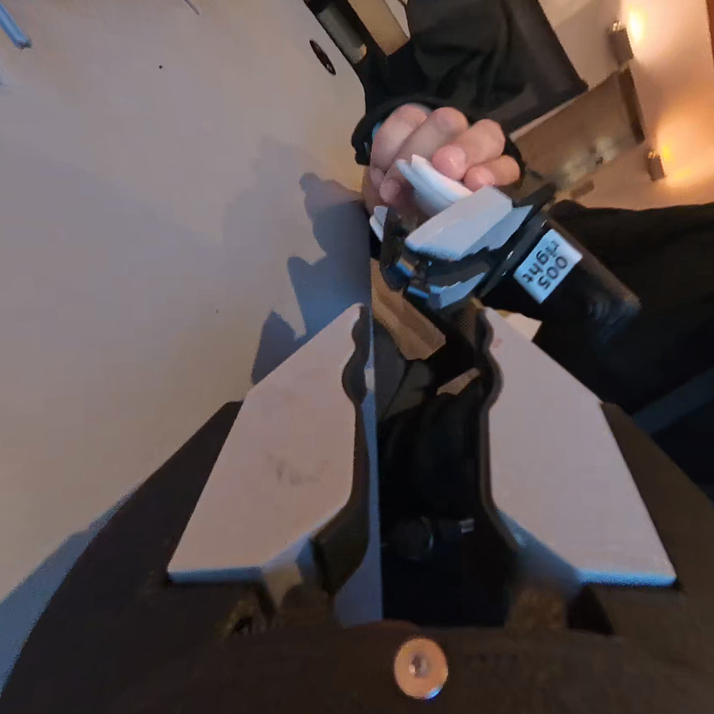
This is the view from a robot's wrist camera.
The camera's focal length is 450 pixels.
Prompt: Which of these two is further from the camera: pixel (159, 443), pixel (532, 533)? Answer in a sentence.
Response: Pixel (159, 443) is the more distant one.

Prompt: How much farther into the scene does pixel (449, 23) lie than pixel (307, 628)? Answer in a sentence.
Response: Pixel (449, 23) is farther by 84.0 cm.

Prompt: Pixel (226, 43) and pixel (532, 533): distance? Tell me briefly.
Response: 33.5 cm

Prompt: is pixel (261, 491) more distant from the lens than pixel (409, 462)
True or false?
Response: false

